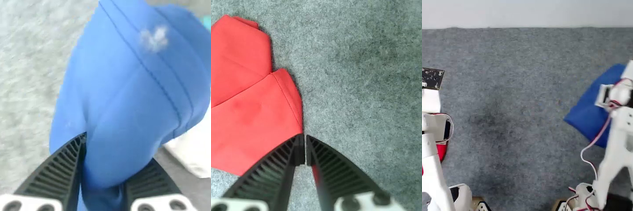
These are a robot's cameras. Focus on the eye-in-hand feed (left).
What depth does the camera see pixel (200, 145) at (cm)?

18.8 centimetres

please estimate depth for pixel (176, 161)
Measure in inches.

9.8 inches

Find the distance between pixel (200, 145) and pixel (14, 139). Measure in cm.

23.0 centimetres

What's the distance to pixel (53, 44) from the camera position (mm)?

272 millimetres

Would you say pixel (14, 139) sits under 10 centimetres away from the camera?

No

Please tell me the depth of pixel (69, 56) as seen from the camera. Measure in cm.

26.9 centimetres

